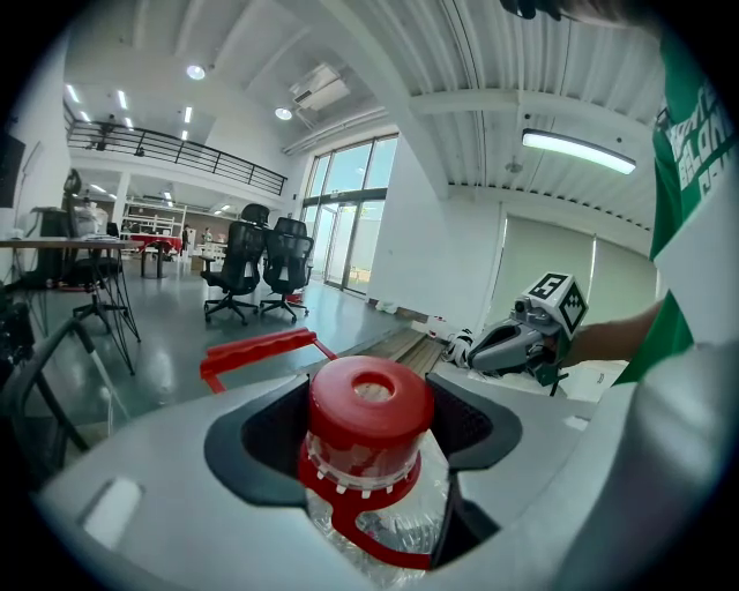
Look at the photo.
depth gap pixel (375, 290) vs pixel (428, 248) (m) = 0.63
sensor-to-pixel (400, 356) distance (m) = 1.87
camera depth of pixel (513, 314) (m) = 0.24
lens-to-pixel (237, 184) distance (m) = 4.12
depth reading for pixel (340, 313) (m) = 2.65
pixel (437, 207) depth from viewpoint (m) = 2.89
